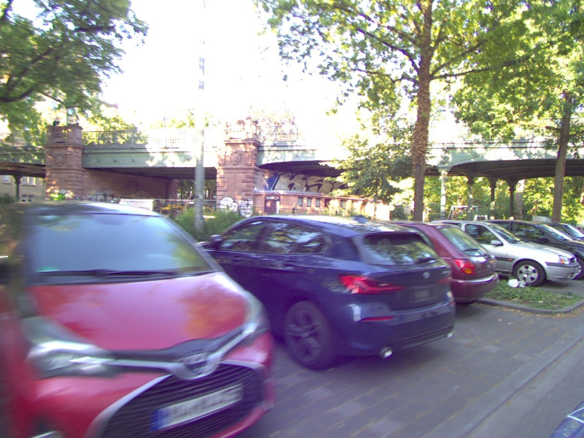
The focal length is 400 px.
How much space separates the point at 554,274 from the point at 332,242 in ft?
24.6

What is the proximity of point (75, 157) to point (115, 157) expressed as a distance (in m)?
3.15

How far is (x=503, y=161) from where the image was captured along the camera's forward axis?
29926mm

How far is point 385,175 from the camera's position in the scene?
19.5 meters

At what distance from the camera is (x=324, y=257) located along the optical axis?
3894 millimetres

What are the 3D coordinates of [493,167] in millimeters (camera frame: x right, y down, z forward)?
(16011, -3973, 33231)

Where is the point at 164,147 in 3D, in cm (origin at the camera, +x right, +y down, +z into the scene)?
(-1004, -540, 3050)

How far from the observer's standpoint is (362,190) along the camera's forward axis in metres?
20.2

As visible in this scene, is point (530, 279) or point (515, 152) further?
point (515, 152)

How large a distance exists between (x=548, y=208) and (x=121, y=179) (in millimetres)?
42639

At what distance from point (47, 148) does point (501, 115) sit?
104 ft

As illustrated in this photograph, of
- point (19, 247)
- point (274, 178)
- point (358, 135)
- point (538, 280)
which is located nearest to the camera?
point (19, 247)

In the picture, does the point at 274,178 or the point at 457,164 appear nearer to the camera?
the point at 457,164

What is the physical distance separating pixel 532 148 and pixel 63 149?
111ft

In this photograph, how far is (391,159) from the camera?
18.7 m

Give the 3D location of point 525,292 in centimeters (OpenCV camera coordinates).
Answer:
(418, 127, 757)

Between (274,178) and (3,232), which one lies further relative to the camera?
(274,178)

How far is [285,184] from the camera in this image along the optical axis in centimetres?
3154

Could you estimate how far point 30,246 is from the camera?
257 centimetres

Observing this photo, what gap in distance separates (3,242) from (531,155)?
95.6 ft

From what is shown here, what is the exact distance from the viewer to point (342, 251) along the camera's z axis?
3.78 metres

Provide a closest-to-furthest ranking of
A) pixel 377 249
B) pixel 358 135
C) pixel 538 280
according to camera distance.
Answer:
1. pixel 377 249
2. pixel 538 280
3. pixel 358 135

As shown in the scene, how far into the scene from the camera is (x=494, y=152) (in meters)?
26.8
